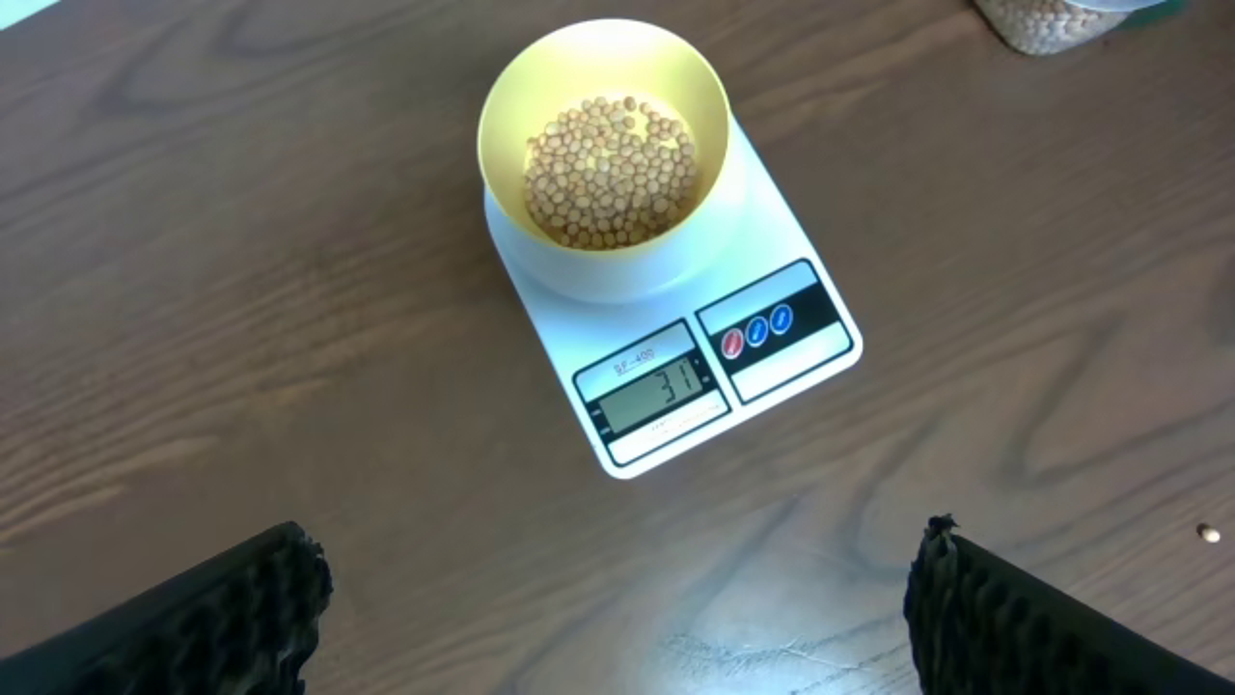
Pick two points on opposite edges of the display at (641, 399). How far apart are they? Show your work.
Actual span ≈ 5.2 cm
Edges: (605, 417), (695, 373)
Span in the image = √((695 − 605)² + (417 − 373)²) = 100 px
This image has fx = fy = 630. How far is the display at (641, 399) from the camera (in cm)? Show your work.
Distance from the camera = focal length × actual span ÷ span in the image = 630 × 5.2 ÷ 100 = 32.8 cm
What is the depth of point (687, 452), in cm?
33.8
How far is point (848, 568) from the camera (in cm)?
31.9
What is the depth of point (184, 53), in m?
0.421
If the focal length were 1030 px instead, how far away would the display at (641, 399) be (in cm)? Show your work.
Distance from the camera = focal length × actual span ÷ span in the image = 1030 × 5.2 ÷ 100 = 53.6 cm
